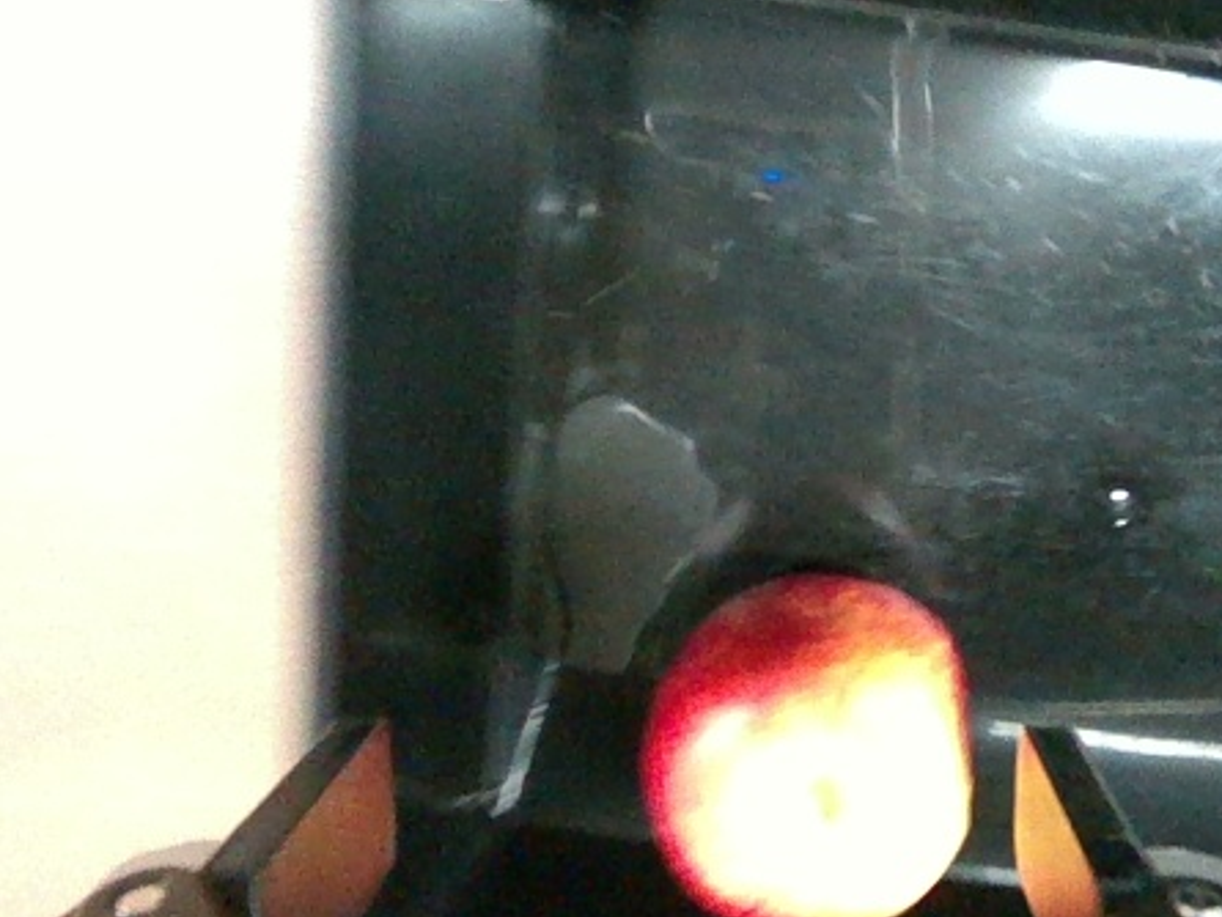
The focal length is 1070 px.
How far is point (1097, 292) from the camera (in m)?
0.252
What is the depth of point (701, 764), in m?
0.213
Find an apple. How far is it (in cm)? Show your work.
Position in the image: (808, 731)
Opposite edges: (641, 756), (967, 756)
Apparent size = 967 - 641 = 326 px
Real size ≈ 6.7 cm
Depth = focal length · real size / apparent size = 1070 · 6.7 / 326 = 22.0 cm
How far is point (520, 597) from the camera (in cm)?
27.4
